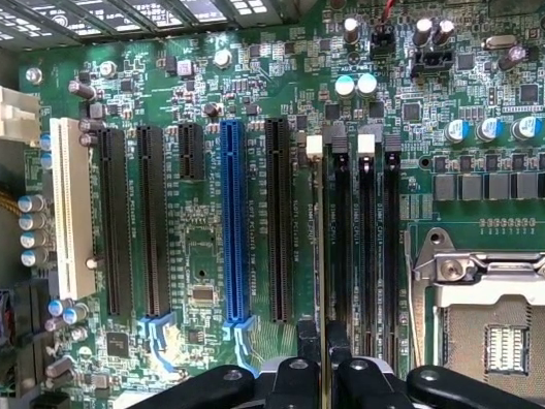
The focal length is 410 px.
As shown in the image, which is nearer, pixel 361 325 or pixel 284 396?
pixel 284 396

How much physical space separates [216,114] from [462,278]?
0.130 metres

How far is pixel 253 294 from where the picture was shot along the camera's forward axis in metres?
0.189

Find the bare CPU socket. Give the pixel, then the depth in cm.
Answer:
(500, 326), 16.3 cm

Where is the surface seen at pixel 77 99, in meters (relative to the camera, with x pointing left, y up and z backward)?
(0.096, 0.052, -0.205)

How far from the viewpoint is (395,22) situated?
17.1cm

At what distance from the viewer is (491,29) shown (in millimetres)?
163

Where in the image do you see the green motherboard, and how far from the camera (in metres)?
(206, 202), 0.193 metres

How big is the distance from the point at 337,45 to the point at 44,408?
22.9cm

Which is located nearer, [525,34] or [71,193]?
[525,34]

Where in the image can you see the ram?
[321,255]

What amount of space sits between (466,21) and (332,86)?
60 mm

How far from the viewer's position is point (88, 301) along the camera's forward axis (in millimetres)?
209

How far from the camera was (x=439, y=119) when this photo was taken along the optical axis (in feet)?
0.553

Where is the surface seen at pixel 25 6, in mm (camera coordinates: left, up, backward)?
(98, 78, -165)

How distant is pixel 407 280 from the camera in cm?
17.1

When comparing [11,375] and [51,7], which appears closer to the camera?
[51,7]

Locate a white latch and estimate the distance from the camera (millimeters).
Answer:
(316,148), 162 millimeters

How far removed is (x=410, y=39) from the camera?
170 mm

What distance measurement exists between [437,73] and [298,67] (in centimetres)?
5.9

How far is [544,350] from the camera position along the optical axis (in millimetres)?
160
